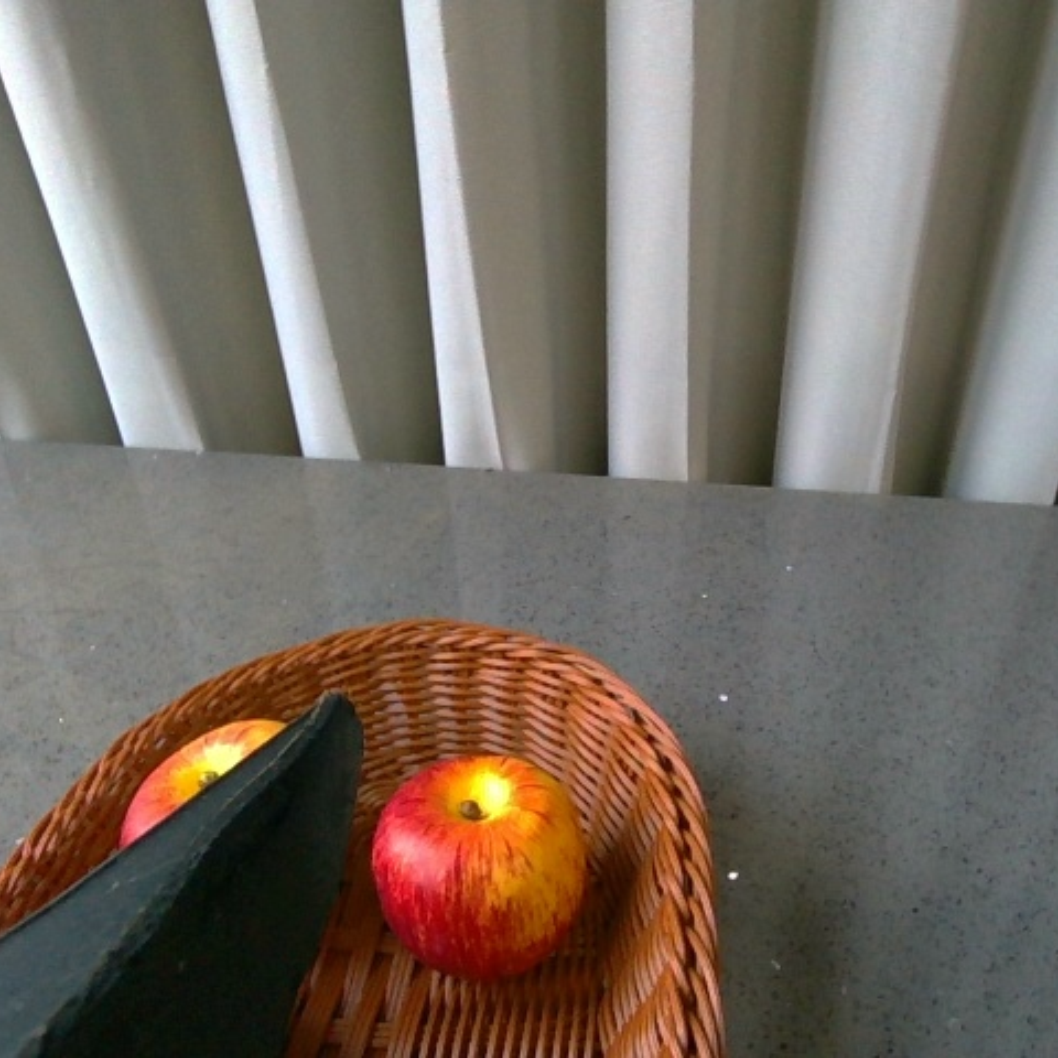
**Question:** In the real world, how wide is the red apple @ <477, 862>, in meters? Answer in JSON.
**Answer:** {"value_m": 0.074}

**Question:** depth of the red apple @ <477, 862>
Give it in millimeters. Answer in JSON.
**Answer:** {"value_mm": 281}

